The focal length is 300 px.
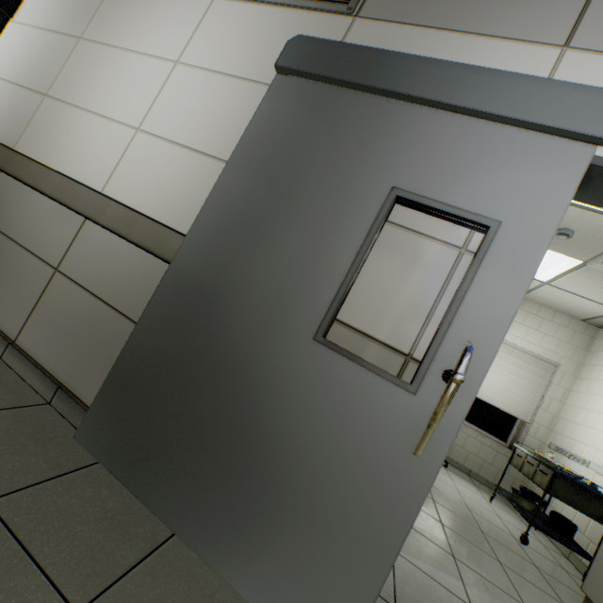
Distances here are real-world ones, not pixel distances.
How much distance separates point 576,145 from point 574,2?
769 mm

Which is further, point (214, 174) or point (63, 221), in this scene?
point (63, 221)

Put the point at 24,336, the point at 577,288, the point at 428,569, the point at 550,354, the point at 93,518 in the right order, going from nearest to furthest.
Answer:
the point at 93,518, the point at 24,336, the point at 428,569, the point at 577,288, the point at 550,354

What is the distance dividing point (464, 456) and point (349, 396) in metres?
5.49

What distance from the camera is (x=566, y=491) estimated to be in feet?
10.7

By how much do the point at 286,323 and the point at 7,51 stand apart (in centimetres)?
338

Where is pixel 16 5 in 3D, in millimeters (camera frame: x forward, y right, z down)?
(2502, -2365, -2459)

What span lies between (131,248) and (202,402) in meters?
0.99

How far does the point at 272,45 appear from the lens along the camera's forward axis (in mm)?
1735

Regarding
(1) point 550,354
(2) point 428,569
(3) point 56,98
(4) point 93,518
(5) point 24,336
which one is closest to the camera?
(4) point 93,518

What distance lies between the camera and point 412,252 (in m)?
1.30

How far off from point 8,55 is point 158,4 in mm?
1440

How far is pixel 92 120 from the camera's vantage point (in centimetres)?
202

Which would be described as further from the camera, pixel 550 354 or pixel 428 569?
pixel 550 354

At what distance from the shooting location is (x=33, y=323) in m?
1.80

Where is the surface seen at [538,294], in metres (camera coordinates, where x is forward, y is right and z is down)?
(5.11, 4.02, -0.12)

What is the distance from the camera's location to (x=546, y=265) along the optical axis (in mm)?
4176

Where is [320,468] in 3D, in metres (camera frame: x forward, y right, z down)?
(1.16, 0.07, 0.64)

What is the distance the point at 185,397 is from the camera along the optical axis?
53.7 inches

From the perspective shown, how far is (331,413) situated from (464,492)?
13.8 feet

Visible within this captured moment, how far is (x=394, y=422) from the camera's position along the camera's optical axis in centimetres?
112

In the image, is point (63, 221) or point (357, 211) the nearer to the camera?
point (357, 211)

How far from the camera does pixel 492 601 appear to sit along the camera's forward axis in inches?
77.4
